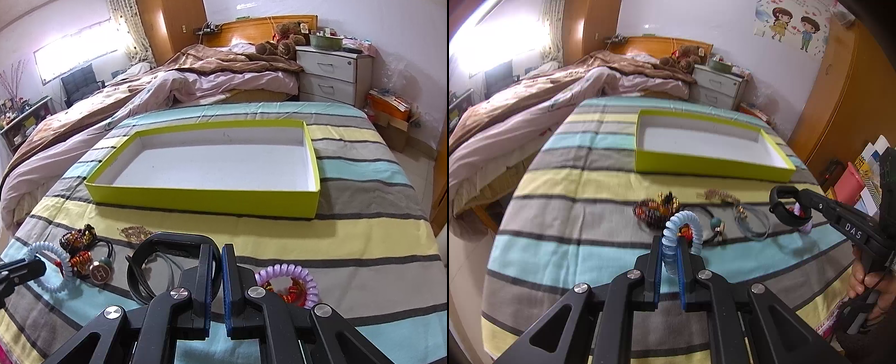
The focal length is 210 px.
the striped cloth at <371, 242> distance from lens (cm) ... 15.3
the striped cloth at <371, 242> → the white nightstand at <330, 68> length (cm) ... 117.8
distance from camera to the white nightstand at <330, 68> (cm) ... 97.5
estimated depth of the spot at <110, 73> (cm) ... 234.0
farthest of the spot at <132, 68> and the spot at <218, 110> ... spot at <132, 68>
camera range to the spot at <197, 284> (cm) ... 8.0
depth at the spot at <111, 52> (cm) ... 222.2
